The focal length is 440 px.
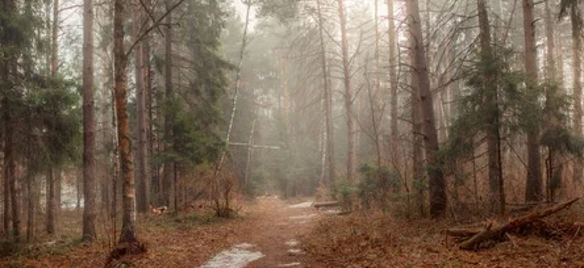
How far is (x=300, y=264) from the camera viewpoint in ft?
27.1

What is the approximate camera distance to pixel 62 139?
12935 mm

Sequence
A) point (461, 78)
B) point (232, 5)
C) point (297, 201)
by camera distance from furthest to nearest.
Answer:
point (232, 5), point (297, 201), point (461, 78)

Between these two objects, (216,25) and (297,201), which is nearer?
(216,25)

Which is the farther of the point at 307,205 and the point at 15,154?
the point at 307,205

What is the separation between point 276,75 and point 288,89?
2.00 m

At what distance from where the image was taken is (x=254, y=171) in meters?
31.6

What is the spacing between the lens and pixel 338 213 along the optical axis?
16.2m

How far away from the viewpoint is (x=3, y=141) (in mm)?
12797

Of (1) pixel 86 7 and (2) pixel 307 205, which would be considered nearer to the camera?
(1) pixel 86 7

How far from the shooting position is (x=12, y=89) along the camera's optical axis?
11873 mm

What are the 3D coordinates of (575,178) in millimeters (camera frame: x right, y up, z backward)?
(7058, -1091, -11103)

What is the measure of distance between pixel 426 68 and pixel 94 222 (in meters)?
9.73

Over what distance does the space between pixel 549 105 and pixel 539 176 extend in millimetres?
1920

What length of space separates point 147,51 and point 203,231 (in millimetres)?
8882

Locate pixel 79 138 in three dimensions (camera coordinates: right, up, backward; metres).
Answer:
(-6.56, -0.14, -13.24)

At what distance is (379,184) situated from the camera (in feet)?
50.9

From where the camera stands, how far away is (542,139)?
358 inches

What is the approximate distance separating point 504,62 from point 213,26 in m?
13.6

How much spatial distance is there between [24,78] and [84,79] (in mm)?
2545

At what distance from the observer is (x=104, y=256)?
9.54m

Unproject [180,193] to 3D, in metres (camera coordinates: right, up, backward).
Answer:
(-4.68, -2.51, -18.23)

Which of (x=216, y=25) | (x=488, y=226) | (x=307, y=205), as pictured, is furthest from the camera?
(x=307, y=205)
